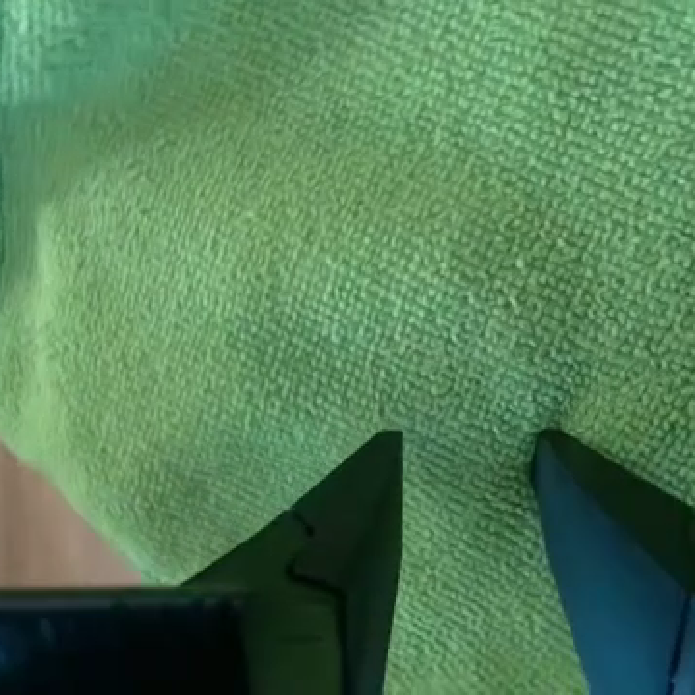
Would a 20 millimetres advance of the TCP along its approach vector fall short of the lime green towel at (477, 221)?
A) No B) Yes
A) No
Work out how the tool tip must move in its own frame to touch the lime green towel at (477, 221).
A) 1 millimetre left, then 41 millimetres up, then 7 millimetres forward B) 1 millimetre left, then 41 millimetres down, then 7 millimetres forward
A) 1 millimetre left, then 41 millimetres up, then 7 millimetres forward
